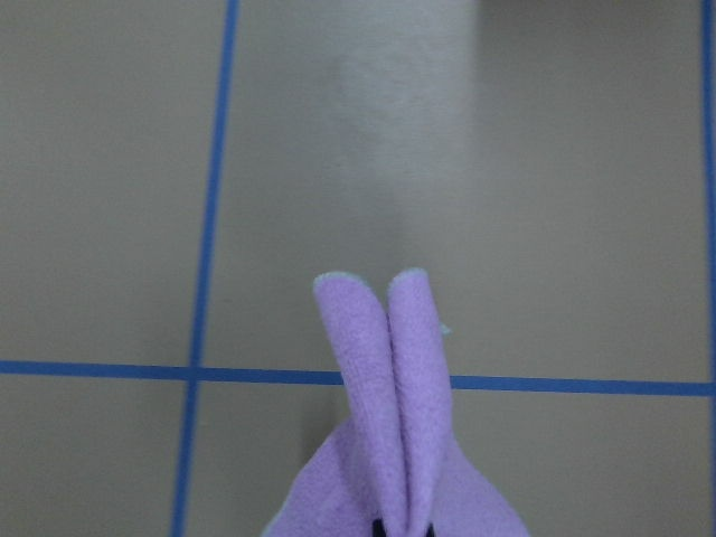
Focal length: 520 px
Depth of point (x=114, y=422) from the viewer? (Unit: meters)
Approximately 0.390 m.
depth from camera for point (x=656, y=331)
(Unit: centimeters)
Roughly 39.8 cm.
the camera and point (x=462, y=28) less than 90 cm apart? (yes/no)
yes
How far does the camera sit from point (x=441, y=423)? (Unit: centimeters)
Maybe 16.6 cm.
